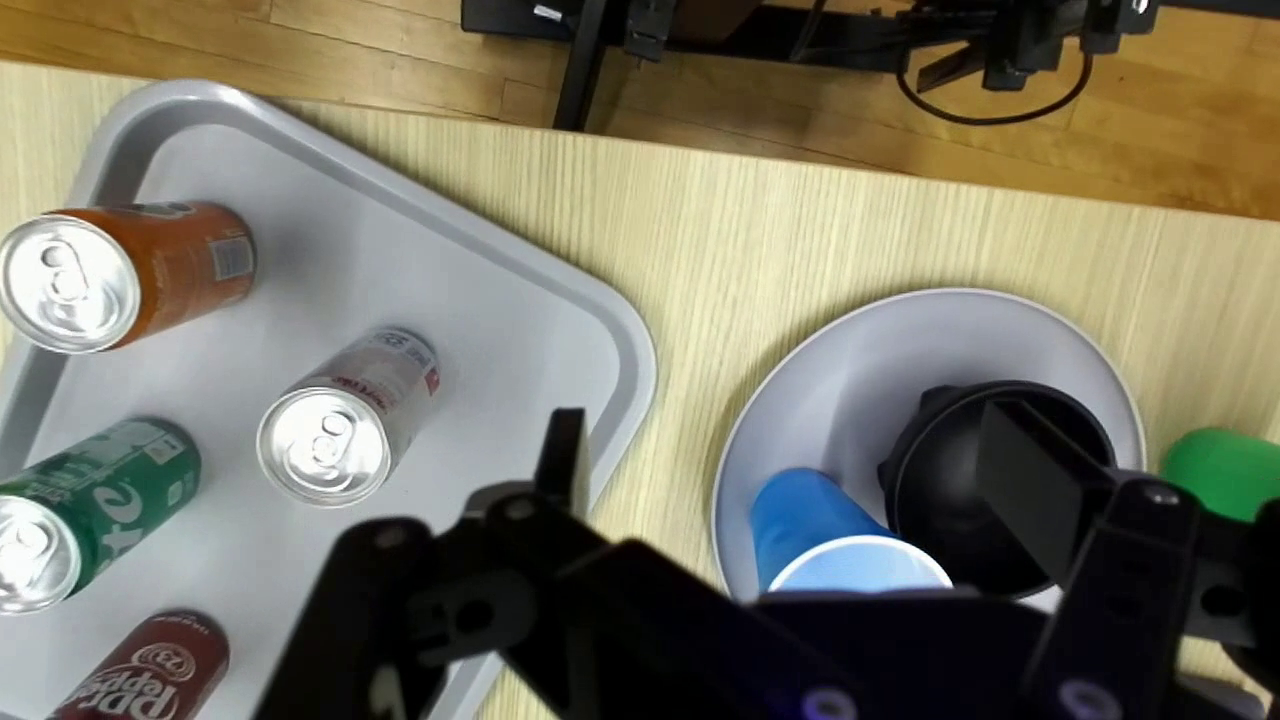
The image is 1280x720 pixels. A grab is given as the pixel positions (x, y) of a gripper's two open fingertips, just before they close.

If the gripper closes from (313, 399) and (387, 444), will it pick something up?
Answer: No

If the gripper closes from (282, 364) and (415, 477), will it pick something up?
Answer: Yes

